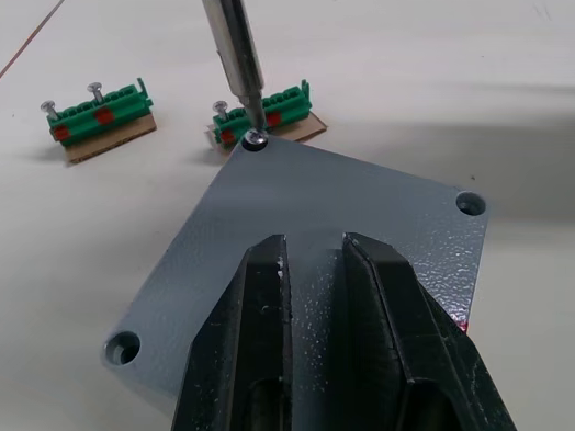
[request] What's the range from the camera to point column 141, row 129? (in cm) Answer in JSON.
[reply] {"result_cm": 21.3}
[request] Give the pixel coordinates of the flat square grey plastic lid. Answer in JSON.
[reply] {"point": [328, 246]}
